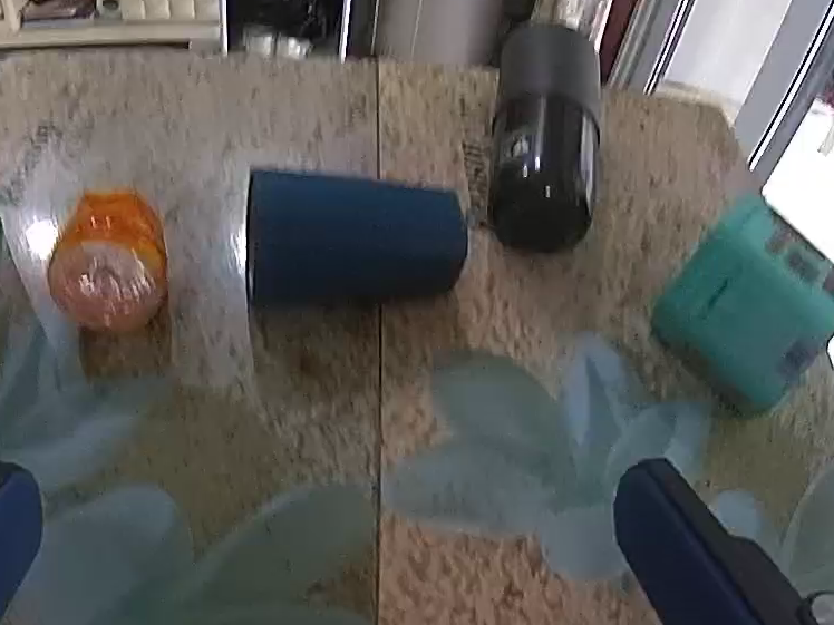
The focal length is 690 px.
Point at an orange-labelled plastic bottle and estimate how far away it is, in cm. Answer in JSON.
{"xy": [106, 264], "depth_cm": 33.7}
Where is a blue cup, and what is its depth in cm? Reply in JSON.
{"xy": [355, 236], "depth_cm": 34.8}
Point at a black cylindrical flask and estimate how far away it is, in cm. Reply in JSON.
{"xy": [544, 153], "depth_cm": 38.9}
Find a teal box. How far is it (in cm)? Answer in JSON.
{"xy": [750, 309], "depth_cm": 30.7}
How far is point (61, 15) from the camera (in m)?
1.727
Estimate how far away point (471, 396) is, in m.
0.360
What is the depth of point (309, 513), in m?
0.315
